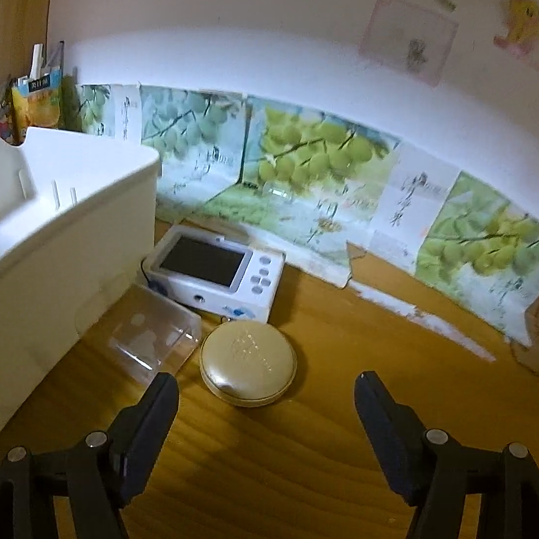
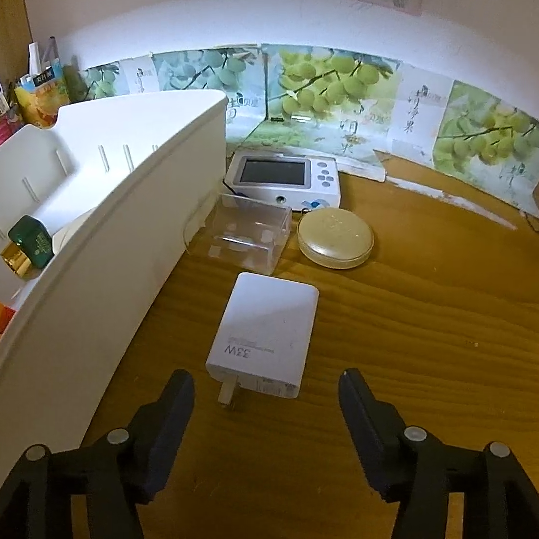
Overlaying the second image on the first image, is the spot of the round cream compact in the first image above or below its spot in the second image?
below
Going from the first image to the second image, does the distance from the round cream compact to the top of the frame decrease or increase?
decrease
